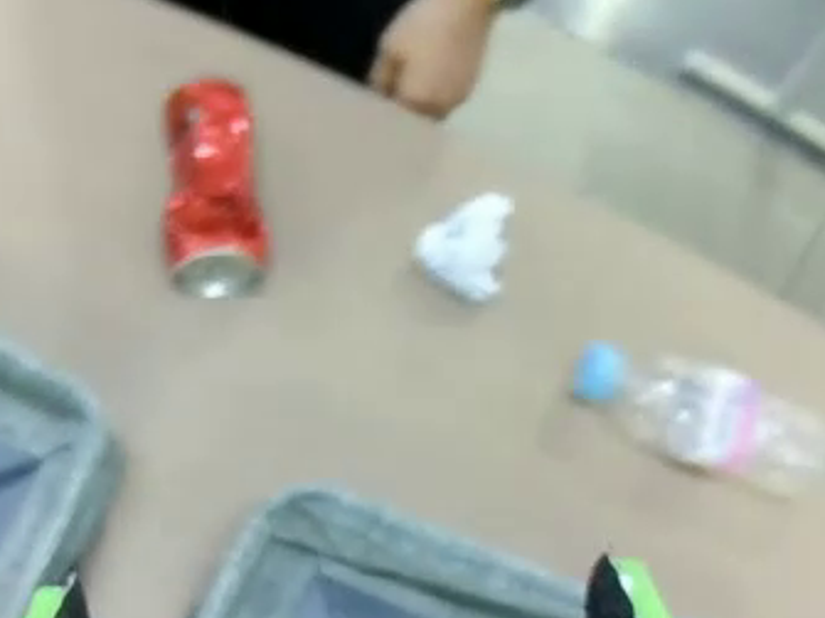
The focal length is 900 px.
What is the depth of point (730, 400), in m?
0.49
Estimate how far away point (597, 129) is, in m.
1.71
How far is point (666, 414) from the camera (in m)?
0.49
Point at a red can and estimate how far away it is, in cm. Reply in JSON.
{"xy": [215, 240], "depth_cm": 48.1}
